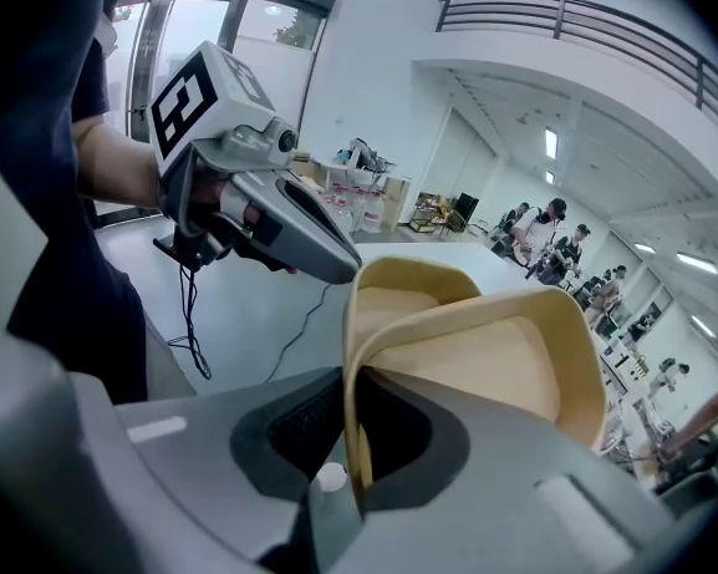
Between point (305, 340) and point (295, 369), which is at greater depth? Answer: I'd go with point (305, 340).
What's the z-distance of point (475, 219) from the camera? Answer: About 537.2 centimeters.
From this vantage point, how far off is point (245, 211)? Answer: It's roughly 10.2 centimeters from the lens.
